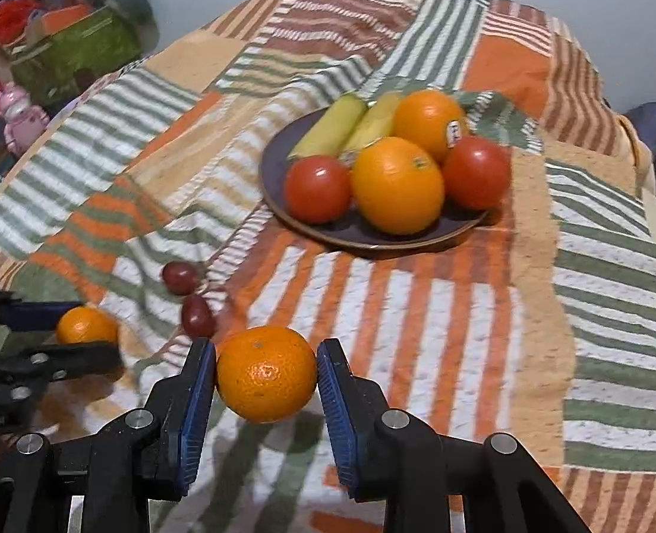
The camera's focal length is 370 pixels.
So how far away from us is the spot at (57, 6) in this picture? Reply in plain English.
The photo places the spot at (57, 6) at a depth of 0.862 metres.

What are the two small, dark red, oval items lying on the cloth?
They look like grapes.

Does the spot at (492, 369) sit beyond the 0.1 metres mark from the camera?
yes

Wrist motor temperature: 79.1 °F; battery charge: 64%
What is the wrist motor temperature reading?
79.1 °F

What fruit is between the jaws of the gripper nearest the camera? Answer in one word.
Orange

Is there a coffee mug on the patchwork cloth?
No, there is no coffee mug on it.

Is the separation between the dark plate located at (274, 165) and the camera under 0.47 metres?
yes

